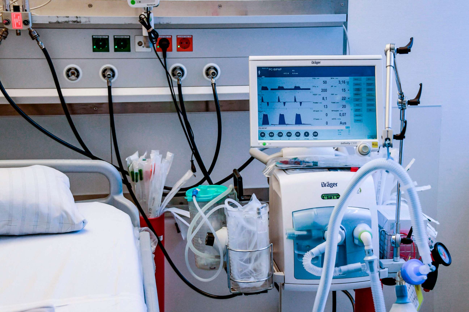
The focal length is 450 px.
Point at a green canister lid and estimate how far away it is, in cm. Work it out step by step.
Pixel: (206, 192)
Edge pixels: (185, 196), (227, 188)
Size in pixels = sqrt((227 - 185)^2 + (196 - 188)^2) = 43 px
Real size: about 14.2 cm
Depth = focal length * real size / size in pixels = 450 * 14.2 / 43 = 148.6 cm
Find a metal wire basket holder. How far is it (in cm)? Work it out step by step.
Pixel: (254, 288)
Edge pixels: (228, 277), (273, 267)
Size in pixels = sqrt((273 - 228)^2 + (277 - 267)^2) = 46 px
Real size: about 14.2 cm
Depth = focal length * real size / size in pixels = 450 * 14.2 / 46 = 138.9 cm
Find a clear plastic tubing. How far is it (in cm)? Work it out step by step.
Pixel: (198, 227)
Edge pixels: (198, 279), (230, 184)
Size in pixels = sqrt((230 - 198)^2 + (279 - 184)^2) = 100 px
Real size: about 31.8 cm
Depth = focal length * real size / size in pixels = 450 * 31.8 / 100 = 143.1 cm
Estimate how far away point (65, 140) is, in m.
2.005
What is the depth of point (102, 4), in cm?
183.6
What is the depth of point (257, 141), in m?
1.544
